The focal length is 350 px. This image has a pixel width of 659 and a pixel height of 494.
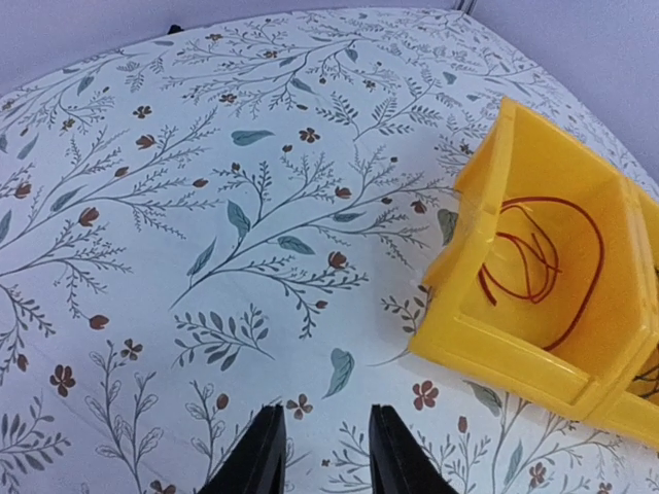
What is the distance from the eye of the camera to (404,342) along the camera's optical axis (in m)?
0.19

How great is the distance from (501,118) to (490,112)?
178mm

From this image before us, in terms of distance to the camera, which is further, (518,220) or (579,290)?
(518,220)

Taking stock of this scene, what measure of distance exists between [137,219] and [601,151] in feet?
1.77

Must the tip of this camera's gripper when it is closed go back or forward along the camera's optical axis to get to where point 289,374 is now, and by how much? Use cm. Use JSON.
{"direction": "forward", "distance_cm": 7.6}

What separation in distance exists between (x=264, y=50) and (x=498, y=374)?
0.35 m

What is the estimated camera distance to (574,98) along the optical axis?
1.456ft

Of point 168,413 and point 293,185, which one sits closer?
point 168,413

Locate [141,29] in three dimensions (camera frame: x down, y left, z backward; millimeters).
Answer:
(-256, 222, -329)

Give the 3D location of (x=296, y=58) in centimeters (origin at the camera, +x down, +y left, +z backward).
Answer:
(-18.8, 3.1, -32.5)

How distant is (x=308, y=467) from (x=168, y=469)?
0.07 m

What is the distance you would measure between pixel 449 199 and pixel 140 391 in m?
0.24

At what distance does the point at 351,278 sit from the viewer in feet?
0.67

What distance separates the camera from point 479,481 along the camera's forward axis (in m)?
0.15

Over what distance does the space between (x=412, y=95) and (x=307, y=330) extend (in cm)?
25.9

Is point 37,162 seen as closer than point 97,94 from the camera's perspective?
Yes

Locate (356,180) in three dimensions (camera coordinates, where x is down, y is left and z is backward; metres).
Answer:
(-0.044, -0.022, -0.247)

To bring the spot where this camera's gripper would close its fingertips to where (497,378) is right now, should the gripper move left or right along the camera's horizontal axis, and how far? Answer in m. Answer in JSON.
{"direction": "right", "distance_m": 0.087}

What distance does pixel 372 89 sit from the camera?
317mm

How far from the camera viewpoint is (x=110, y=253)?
0.607 ft

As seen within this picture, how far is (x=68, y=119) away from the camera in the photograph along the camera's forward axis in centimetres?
23.5

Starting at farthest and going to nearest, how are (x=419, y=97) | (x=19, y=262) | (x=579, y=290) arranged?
1. (x=419, y=97)
2. (x=579, y=290)
3. (x=19, y=262)

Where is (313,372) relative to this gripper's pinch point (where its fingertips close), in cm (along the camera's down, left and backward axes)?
(1.5, 0.7, -7.9)

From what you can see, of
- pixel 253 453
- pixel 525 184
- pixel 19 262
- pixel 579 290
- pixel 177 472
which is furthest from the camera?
pixel 525 184

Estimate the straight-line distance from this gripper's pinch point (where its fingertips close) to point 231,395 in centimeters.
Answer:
8.4

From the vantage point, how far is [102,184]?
0.684ft

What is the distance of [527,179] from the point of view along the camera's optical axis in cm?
23.6
